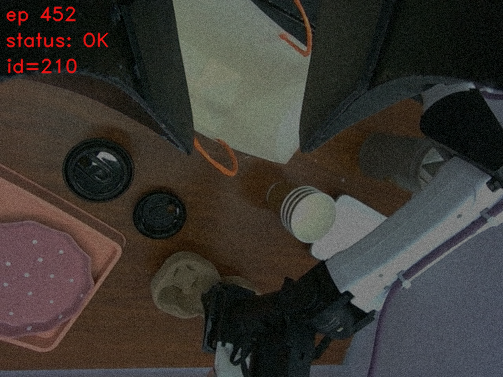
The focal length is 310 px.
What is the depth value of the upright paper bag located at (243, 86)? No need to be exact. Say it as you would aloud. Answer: Fifty-four centimetres
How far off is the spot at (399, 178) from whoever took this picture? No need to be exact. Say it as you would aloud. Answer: Fifty-eight centimetres
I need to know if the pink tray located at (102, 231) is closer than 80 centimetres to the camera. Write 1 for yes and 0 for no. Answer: 1
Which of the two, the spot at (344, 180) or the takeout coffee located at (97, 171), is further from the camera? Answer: The spot at (344, 180)
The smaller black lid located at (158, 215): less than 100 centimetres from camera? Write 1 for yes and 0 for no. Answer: 1
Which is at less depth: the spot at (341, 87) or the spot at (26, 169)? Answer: The spot at (341, 87)
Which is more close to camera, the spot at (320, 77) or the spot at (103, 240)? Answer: The spot at (320, 77)
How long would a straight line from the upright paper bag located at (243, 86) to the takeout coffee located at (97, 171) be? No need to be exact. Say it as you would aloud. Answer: Twenty-eight centimetres
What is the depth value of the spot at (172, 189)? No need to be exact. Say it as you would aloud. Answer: Fifty-five centimetres
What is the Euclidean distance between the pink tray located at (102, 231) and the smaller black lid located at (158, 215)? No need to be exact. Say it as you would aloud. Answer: Ten centimetres
